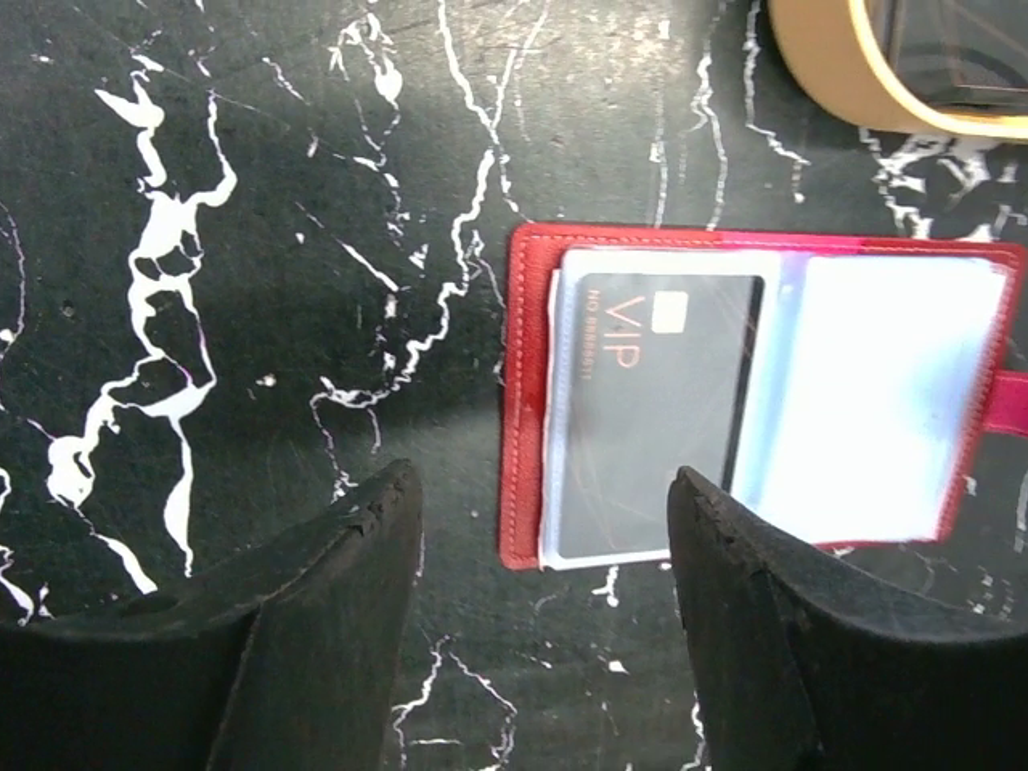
Could you tell me whether the dark card near (662, 325) would fit into a gap 20 millimetres wide?
no
Which is farther from the spot the photo was taken from, the card holder or the dark card near (662, 325)?
the card holder
Can you tell how far the wallet is from the camera?
about 200 millimetres
Distance between the dark card near (662, 325) and the card holder near (1027, 405) please
about 129 millimetres
